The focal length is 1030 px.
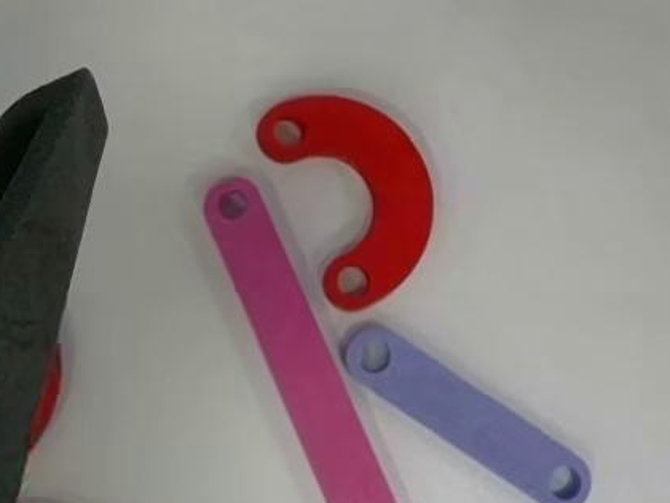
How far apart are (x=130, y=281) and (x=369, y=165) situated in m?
0.081

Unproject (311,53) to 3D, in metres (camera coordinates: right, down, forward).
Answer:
(-0.007, -0.064, 0.331)

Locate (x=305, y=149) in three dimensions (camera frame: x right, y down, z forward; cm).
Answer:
(-0.8, -3.3, 32.4)

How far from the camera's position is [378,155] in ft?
1.066

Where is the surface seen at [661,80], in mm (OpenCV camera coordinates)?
(113, -59, 342)

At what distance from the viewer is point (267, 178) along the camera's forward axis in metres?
0.325

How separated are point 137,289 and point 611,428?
15.5cm

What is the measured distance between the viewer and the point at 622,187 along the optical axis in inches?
13.27

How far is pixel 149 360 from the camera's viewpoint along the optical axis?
317mm

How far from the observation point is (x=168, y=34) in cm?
32.6

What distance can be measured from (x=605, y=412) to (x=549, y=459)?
2.5cm

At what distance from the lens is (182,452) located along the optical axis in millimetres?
316

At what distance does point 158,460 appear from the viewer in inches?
12.42

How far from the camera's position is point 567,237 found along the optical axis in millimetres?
333

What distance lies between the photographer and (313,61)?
0.331 metres
